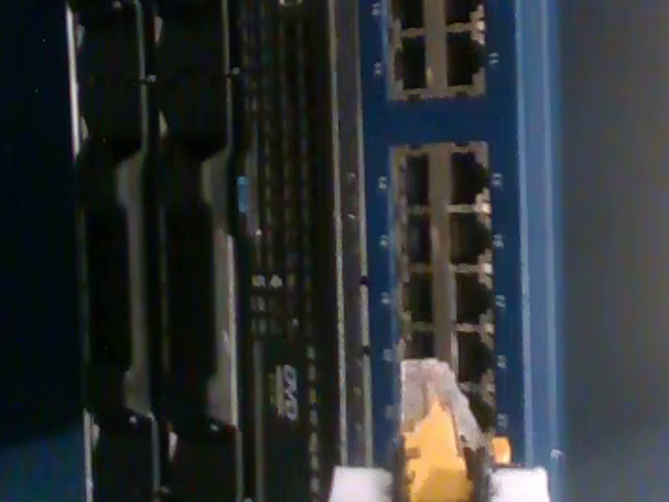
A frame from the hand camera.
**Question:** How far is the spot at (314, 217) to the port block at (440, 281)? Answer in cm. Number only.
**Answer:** 3.5

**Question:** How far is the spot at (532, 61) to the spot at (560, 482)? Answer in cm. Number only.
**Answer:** 10.2

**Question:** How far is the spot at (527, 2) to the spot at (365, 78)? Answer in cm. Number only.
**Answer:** 4.4

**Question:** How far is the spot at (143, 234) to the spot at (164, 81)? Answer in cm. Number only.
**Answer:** 4.0

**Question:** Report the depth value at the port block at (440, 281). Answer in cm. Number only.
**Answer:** 27.2

